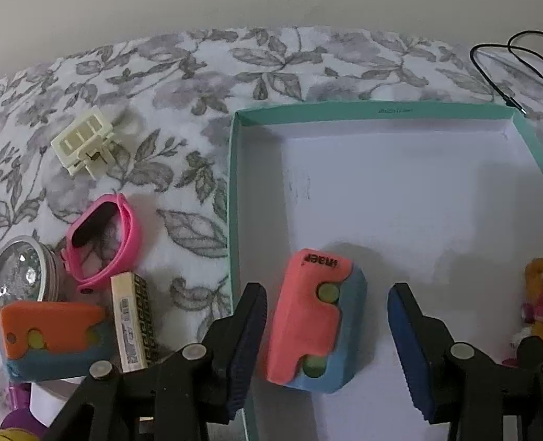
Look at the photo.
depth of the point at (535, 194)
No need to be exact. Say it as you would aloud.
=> Nineteen centimetres.
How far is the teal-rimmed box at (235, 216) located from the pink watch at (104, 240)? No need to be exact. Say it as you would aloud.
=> Ten centimetres.
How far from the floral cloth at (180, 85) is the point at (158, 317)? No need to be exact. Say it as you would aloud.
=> Twenty centimetres.
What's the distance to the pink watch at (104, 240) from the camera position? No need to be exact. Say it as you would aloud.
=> Nineteen centimetres.
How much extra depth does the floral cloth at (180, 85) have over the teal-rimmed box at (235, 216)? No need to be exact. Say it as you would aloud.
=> Ten centimetres.
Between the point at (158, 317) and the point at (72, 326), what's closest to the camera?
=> The point at (72, 326).
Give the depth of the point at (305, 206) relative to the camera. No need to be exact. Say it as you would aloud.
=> Nineteen centimetres.
